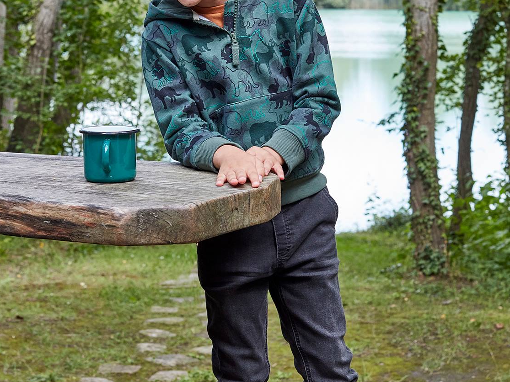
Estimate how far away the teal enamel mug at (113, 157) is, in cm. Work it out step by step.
Endpoints: (79, 131), (139, 131)
Real span: about 11.9 cm
Span in pixels = 139 - 79 = 60 px
Focal length: about 870 px
Distance from the camera = focal length * real span / span in pixels = 870 * 11.9 / 60 = 172.6 cm
